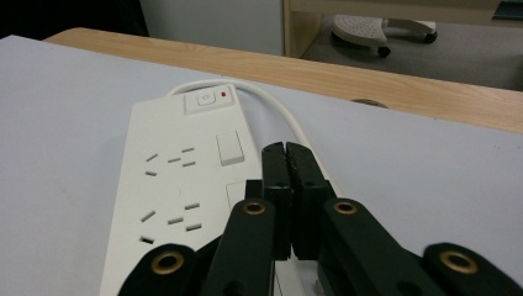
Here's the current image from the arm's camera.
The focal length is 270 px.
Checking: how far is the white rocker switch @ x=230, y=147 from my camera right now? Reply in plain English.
16.8 centimeters, roughly.

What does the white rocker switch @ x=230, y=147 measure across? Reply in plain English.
About 1.2 centimeters, judging by the image.

